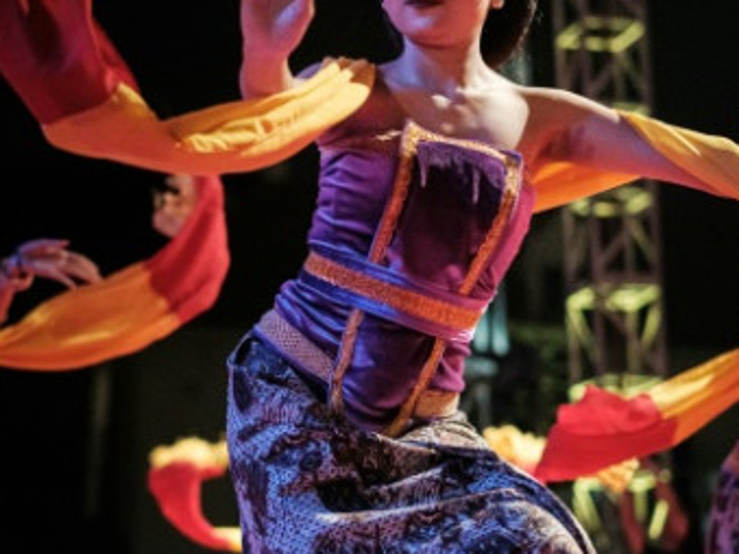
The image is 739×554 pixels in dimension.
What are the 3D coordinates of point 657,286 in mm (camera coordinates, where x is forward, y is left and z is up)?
(8395, -1249, -42)

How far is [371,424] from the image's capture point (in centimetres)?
285

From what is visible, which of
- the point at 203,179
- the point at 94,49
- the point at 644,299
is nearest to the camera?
the point at 94,49

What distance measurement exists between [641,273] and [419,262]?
227 inches

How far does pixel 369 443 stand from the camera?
2.81 meters

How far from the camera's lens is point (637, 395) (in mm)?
4800

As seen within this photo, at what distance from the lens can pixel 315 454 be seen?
278 centimetres

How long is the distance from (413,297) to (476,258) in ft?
0.44

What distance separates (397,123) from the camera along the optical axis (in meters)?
3.01

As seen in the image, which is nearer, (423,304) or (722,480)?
(423,304)

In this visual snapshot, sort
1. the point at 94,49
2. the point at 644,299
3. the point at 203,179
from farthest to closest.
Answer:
1. the point at 644,299
2. the point at 203,179
3. the point at 94,49

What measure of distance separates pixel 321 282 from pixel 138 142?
371 mm

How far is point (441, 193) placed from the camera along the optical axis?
293 cm

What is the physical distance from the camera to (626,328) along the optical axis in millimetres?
8448

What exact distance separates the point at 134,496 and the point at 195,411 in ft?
1.54

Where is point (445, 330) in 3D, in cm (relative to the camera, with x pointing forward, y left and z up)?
(293, -12, -8)

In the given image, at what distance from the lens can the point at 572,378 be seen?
8489 mm

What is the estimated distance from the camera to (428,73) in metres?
3.10

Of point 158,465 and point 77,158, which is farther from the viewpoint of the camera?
point 77,158

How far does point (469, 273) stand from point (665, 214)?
608 centimetres

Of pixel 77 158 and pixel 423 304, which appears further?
pixel 77 158

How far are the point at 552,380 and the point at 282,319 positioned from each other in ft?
19.3

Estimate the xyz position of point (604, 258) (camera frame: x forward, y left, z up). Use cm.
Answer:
(848, -103, 8)
